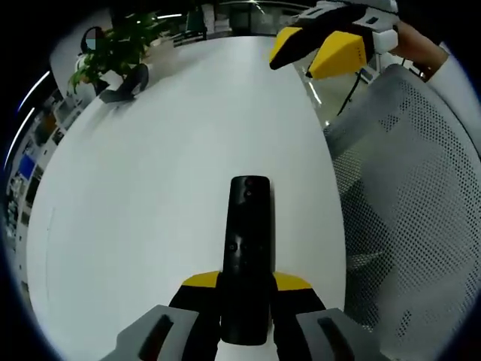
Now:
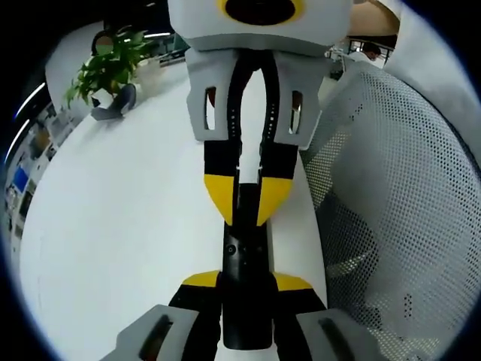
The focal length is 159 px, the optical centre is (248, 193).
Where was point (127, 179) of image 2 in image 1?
[140, 167]
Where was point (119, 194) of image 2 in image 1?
[132, 183]
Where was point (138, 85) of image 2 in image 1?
[151, 65]
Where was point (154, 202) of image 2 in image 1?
[171, 195]
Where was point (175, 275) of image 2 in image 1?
hidden
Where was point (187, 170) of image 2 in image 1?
[208, 160]
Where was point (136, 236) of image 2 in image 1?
[152, 232]
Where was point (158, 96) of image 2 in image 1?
[172, 76]
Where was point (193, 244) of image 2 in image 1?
[216, 243]
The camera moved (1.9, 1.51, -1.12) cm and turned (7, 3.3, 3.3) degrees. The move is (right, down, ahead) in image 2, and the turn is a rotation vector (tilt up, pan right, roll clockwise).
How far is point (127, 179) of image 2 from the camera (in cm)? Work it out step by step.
Match in image 1: (140, 167)
Lens distortion: too large to triangulate
Depth by eye ≈ 18.3 cm
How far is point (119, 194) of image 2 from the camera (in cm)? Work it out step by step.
Match in image 1: (132, 183)
Lens distortion: too large to triangulate
Depth by eye ≈ 16.8 cm
